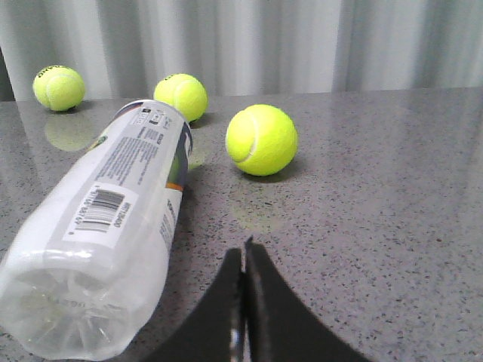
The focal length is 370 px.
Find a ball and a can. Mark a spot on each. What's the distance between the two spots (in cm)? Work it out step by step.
Ball: pixel (262, 139), depth ≈ 31.8 cm
Can: pixel (114, 227), depth ≈ 17.4 cm
Difference in the image plane ≈ 9.5 cm
Depth difference = 31.8 - 17.4 = 14.4 cm
Distance = √(difference in the image plane² + depth difference²) = √(9.5² + 14.4²) = 17.3 cm
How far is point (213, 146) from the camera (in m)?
0.42
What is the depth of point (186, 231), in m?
0.28
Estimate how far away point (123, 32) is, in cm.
62.1
